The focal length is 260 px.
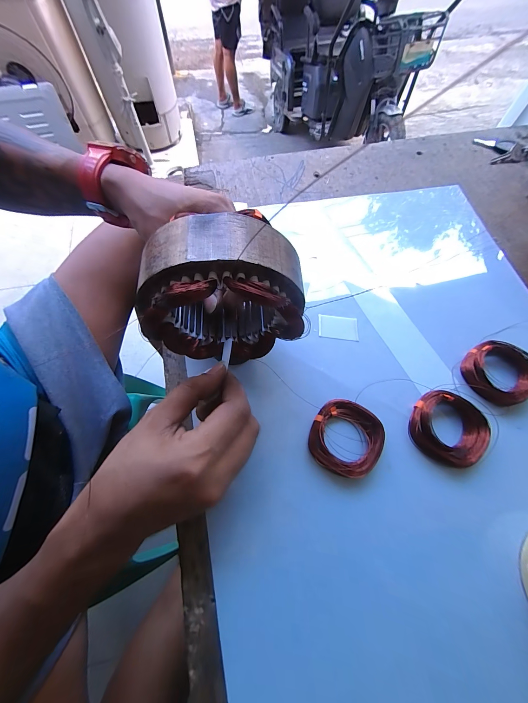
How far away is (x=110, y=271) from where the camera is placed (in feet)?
1.451

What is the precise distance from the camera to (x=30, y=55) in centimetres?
122.0

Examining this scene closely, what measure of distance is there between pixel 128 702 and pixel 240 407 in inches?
17.20

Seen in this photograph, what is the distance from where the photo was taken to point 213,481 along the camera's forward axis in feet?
0.542

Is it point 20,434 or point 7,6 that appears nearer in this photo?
point 20,434

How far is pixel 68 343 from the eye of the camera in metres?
0.409

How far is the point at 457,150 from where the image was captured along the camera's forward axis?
0.426 m

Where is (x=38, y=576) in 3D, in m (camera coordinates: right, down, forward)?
(-0.145, 0.144, 0.169)

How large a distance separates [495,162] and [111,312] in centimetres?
66.8

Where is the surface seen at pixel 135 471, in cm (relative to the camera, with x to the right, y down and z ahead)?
(-7.9, 7.4, 16.2)

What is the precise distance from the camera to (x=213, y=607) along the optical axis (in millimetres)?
198

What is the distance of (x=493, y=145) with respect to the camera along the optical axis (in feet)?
1.406

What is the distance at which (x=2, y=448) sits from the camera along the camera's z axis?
0.242 metres

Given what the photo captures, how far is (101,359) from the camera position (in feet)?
1.443

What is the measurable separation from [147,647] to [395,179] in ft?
2.436

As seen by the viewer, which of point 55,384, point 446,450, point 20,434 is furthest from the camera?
point 55,384

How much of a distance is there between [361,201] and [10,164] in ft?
1.301

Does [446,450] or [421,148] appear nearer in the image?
[446,450]

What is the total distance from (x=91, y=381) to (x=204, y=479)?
0.351 meters

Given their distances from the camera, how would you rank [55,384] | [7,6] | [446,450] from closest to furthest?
[446,450], [55,384], [7,6]

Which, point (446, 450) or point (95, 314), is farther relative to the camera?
point (95, 314)

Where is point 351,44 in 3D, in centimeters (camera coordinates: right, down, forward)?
(55.6, -194.9, 167.6)

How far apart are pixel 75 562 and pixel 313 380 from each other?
0.224 m
